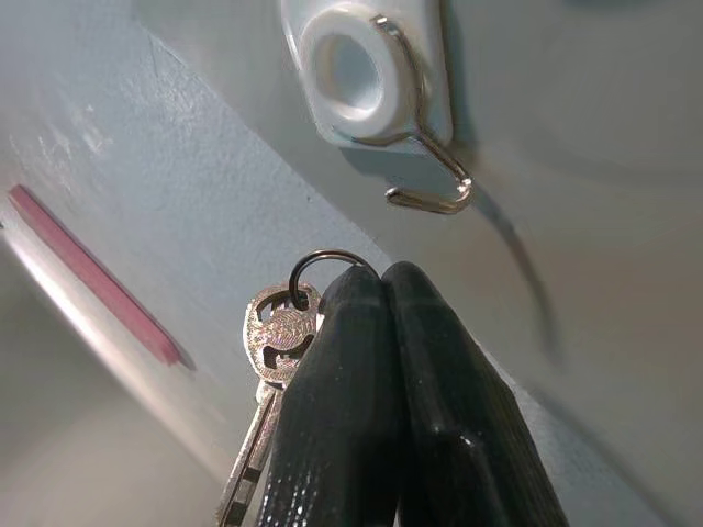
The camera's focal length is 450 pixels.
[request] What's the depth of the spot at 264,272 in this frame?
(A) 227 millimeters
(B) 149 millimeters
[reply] (A)
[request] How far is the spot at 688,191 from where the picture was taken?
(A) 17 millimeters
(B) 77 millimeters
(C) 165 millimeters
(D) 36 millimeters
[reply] (B)
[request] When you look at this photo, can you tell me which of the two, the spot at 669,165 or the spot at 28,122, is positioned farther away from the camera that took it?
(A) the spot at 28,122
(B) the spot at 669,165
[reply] (A)
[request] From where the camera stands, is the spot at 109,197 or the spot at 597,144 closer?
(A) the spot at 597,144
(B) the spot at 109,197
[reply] (A)
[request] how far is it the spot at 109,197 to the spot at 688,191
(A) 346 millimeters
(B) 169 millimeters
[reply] (A)
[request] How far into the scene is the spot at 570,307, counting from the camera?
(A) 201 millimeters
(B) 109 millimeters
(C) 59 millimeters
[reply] (B)
